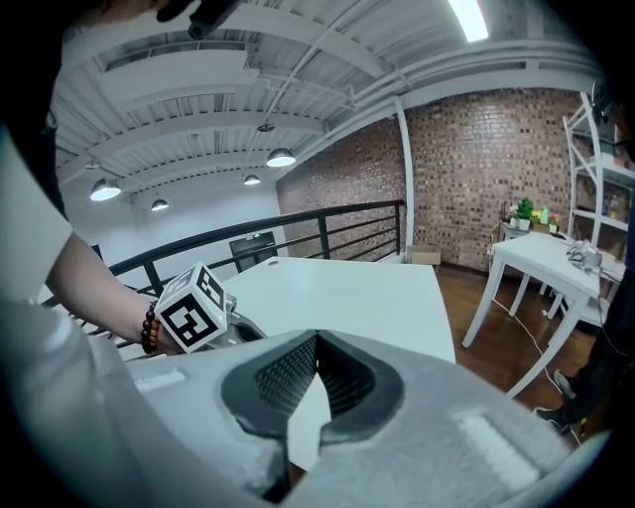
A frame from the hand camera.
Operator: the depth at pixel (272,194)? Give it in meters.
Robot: 5.94 m
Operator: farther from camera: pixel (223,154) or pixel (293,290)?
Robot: Pixel (223,154)
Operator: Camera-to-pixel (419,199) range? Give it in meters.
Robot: 1.84 m
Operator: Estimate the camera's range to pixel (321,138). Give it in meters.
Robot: 2.97 m
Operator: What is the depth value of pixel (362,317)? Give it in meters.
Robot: 0.31 m
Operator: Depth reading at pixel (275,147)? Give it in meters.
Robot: 4.12 m
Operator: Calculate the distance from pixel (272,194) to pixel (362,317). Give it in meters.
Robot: 6.58 m
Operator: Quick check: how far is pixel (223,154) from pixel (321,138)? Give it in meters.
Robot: 3.13 m
